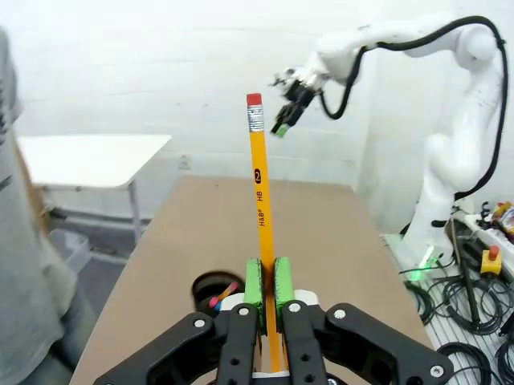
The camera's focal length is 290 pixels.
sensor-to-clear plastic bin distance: 68.0 inches
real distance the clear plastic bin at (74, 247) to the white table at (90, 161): 40.8 inches
